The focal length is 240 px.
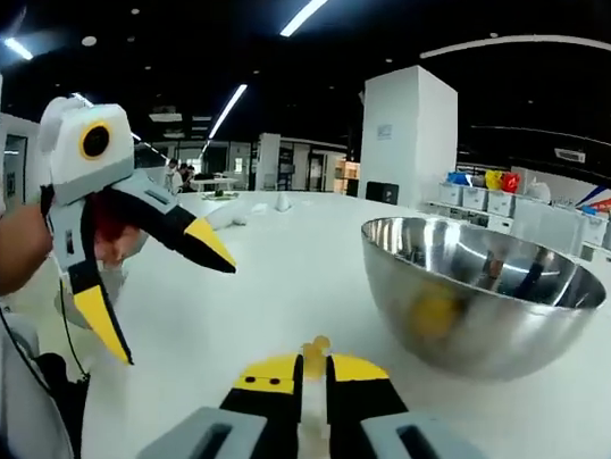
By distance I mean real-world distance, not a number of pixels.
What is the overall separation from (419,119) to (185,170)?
4.891 m

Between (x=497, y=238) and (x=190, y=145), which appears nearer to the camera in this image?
(x=497, y=238)

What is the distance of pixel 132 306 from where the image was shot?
0.600 ft

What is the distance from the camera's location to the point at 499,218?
1699 millimetres

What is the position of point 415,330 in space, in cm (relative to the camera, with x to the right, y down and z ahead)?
(5.0, 4.6, 9.5)

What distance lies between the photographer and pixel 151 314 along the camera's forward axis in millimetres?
179

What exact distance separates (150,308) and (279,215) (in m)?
0.576

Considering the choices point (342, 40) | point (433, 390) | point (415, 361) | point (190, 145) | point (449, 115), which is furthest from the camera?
point (190, 145)

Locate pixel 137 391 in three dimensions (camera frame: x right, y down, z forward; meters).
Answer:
(-0.105, 0.098, 0.095)

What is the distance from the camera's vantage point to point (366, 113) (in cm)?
317.0

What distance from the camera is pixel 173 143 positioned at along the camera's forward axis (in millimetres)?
5639

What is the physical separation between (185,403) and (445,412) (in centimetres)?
15.6

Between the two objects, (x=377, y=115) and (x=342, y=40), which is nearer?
(x=342, y=40)

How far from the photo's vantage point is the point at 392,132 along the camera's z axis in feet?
9.072

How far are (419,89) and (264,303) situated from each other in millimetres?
3107

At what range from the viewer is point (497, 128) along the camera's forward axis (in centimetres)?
341.7

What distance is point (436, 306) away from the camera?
0.081 metres

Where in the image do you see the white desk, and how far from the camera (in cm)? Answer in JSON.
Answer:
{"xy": [247, 295], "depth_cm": 23.8}
